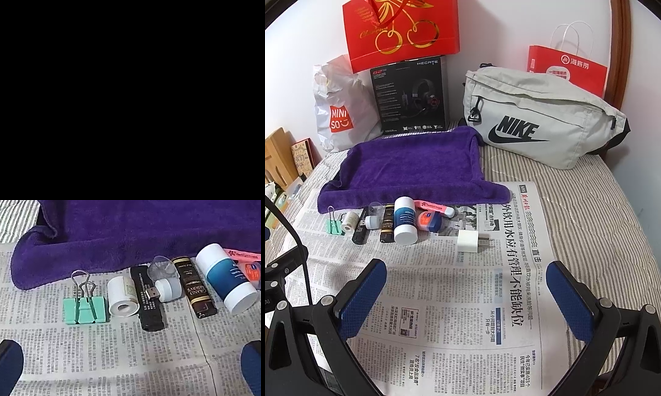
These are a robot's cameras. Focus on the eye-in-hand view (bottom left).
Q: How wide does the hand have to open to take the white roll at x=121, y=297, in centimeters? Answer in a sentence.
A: From the image, the width of the white roll at x=121, y=297 is estimated at 2.8 centimeters.
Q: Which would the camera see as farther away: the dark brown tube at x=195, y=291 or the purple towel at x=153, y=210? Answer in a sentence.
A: Measured from the camera, the farther of the dark brown tube at x=195, y=291 and the purple towel at x=153, y=210 is the purple towel.
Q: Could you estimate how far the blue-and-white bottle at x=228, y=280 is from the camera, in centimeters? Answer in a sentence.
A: From the viewpoint of this photo, the blue-and-white bottle at x=228, y=280 is 24.8 centimeters away.
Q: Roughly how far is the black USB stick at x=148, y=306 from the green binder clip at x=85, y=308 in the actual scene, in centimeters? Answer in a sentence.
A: A straight line from the black USB stick at x=148, y=306 to the green binder clip at x=85, y=308 would be 6.3 centimeters long.
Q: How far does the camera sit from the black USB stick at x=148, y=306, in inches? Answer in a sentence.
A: Seen from the camera, the black USB stick at x=148, y=306 lies at a depth of 10.1 inches.
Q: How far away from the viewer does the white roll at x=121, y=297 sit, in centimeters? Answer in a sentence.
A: Looking through the camera, the white roll at x=121, y=297 is about 24.7 centimeters away.
